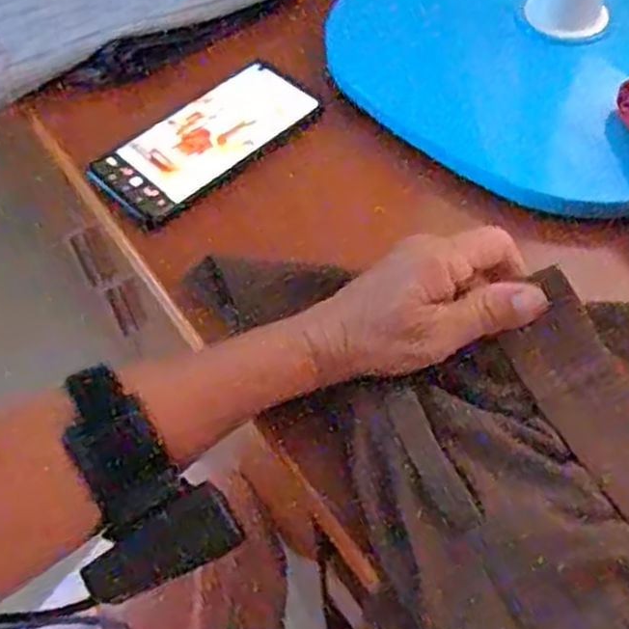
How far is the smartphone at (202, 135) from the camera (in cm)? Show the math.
Edge pixels: (112, 200), (292, 81)
True size parallel to the image plane ≈ 15.0 cm
Size in the image = √((292 - 112)² + (200 - 81)²) = 216 px
Focal length ≈ 760 px
Distance = focal length · true size / size in the image = 760 · 15.0 / 216 = 52.8 cm
